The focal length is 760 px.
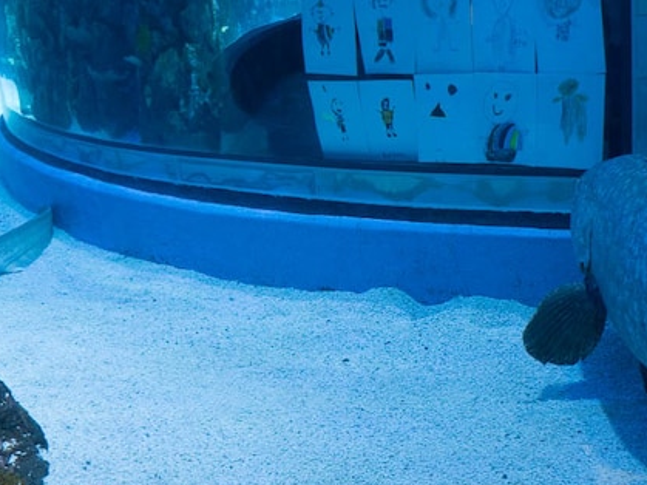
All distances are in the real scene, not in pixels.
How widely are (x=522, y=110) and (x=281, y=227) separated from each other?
1.94 m

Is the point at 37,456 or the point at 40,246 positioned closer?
the point at 37,456

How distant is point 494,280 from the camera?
16.2 ft

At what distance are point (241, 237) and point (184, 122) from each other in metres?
1.15

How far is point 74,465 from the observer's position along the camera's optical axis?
380 cm

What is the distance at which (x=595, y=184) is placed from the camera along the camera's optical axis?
3716 mm

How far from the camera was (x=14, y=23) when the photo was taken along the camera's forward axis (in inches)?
315

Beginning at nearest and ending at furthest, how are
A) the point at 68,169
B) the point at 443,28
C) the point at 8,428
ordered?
the point at 8,428 → the point at 443,28 → the point at 68,169

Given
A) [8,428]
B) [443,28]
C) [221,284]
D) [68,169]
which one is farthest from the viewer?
[68,169]

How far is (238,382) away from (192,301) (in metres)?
1.34

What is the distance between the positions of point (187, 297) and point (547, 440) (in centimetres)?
306

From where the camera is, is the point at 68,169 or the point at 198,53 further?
the point at 68,169

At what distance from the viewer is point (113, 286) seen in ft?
20.0

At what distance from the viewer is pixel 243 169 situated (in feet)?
19.6

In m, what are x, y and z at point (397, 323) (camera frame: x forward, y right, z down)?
(4.89, 0.48, 0.52)

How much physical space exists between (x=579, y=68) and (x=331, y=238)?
6.75ft

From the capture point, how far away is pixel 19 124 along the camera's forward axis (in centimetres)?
879

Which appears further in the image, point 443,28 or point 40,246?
point 40,246

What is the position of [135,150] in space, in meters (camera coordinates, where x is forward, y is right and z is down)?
(6.73, -1.59, -0.79)

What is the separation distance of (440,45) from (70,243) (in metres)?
3.96

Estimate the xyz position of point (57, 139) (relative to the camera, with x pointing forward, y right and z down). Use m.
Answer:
(7.75, -2.56, -1.01)

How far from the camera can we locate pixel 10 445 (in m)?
3.69

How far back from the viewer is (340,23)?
5.27 meters
